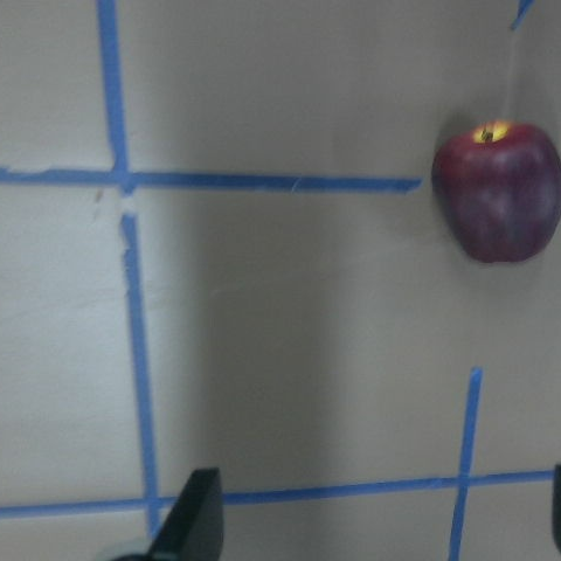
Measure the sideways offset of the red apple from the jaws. right: 7.2 centimetres
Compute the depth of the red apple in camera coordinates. about 29.6 centimetres
